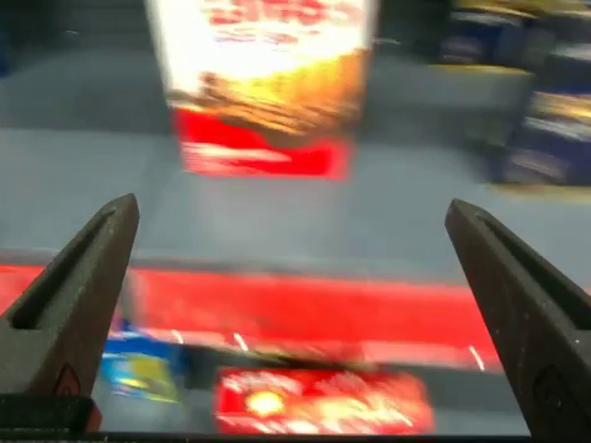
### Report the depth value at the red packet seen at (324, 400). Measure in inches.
18.4 inches.

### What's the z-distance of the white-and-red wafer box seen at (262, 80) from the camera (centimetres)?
22.3 centimetres.

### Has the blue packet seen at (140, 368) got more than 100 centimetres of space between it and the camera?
Nope.

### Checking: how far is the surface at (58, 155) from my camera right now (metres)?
0.283 metres.

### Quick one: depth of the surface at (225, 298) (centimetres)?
21.5 centimetres.

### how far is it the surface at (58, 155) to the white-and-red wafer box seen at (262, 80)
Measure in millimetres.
169 millimetres.

